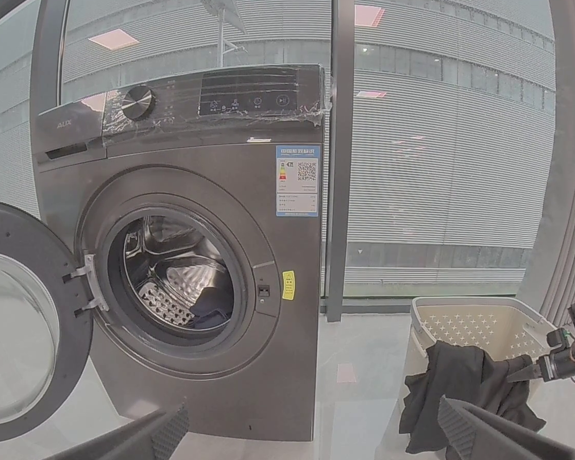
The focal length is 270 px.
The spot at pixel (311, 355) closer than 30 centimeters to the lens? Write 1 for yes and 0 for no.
0
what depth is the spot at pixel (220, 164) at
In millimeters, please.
approximately 424 millimeters
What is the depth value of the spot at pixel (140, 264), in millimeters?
approximately 743 millimeters
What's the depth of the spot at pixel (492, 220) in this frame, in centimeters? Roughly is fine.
approximately 114 centimeters
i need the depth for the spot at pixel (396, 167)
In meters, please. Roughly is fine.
approximately 1.12 meters
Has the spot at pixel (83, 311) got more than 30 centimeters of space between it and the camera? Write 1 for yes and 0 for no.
1
